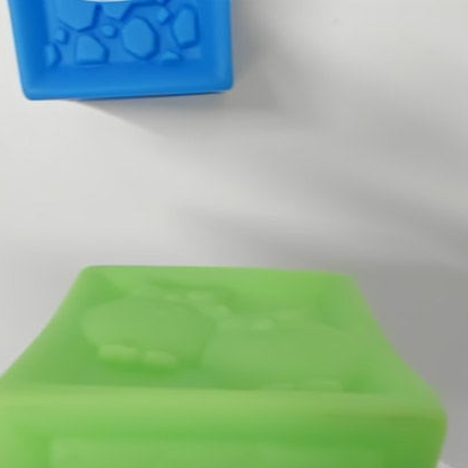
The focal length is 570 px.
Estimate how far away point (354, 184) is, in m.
0.20
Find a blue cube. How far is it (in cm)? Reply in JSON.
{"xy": [84, 50], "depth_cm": 14.4}
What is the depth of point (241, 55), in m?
0.19
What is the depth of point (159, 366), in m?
0.08
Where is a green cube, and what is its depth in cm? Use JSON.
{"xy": [187, 404], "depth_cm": 7.0}
